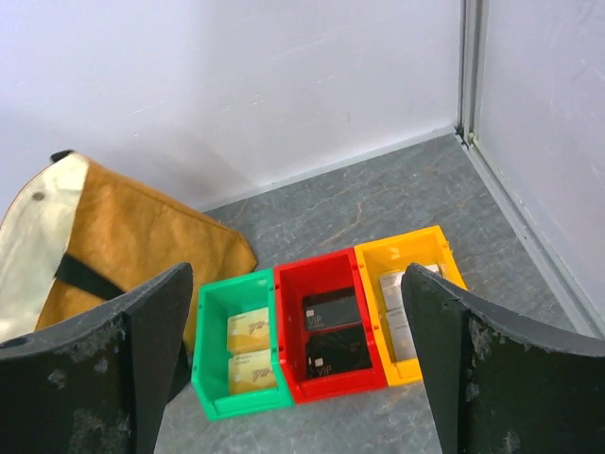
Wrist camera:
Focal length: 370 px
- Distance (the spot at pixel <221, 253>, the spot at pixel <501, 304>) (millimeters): 417
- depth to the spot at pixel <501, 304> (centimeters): 49.0
